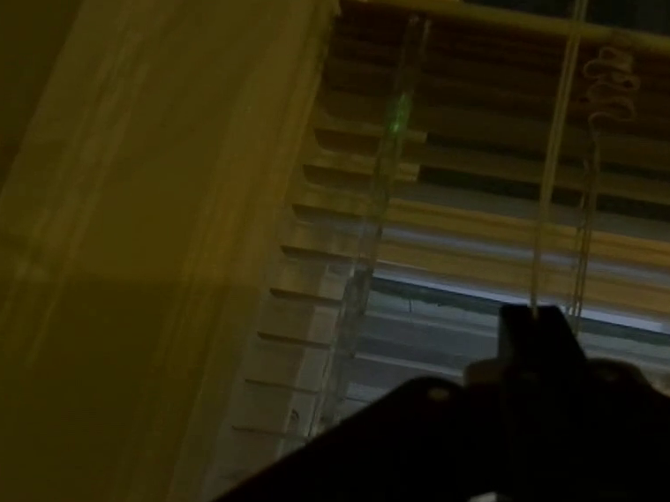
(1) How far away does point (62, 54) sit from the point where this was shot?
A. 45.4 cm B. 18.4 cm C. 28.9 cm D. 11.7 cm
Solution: C. 28.9 cm
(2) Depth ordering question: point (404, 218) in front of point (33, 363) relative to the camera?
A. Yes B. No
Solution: B. No
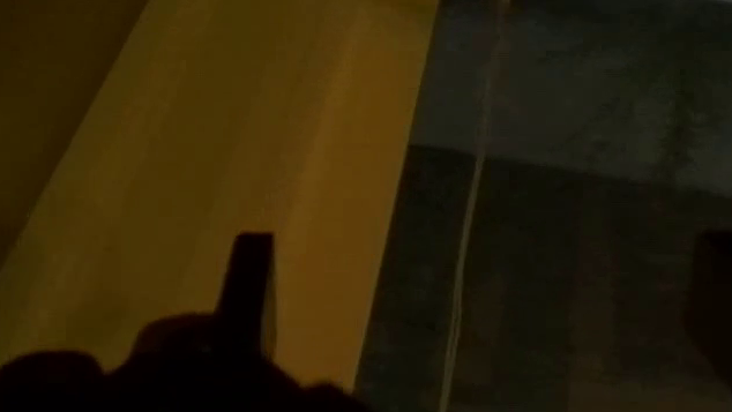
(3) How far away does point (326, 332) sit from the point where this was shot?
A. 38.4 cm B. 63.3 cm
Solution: A. 38.4 cm
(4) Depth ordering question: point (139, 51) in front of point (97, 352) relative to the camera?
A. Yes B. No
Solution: B. No
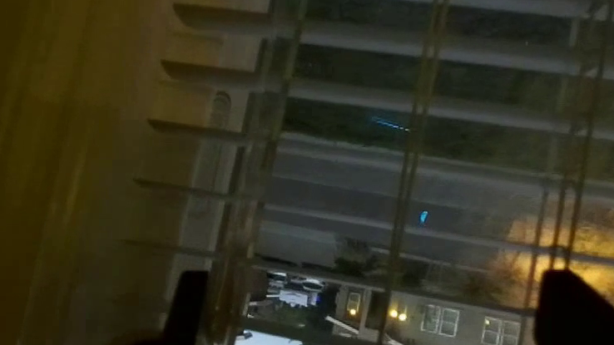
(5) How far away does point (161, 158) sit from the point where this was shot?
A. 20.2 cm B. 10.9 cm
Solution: A. 20.2 cm
